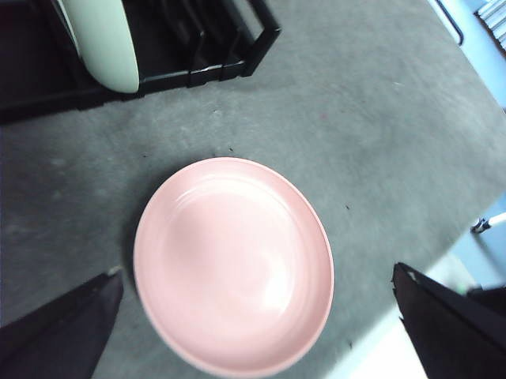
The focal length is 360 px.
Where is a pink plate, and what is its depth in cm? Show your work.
Location: (234, 268)
Edges: (134, 267), (332, 267)
Size in pixels = 332 - 134 = 198 px
Real size ≈ 19.6 cm
Depth = focal length × real size / size in pixels = 360 × 19.6 / 198 = 35.6 cm
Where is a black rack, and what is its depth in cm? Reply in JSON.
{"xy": [190, 43], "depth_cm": 37.5}
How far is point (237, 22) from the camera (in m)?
0.392
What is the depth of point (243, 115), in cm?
43.5
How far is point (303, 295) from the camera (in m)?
0.367
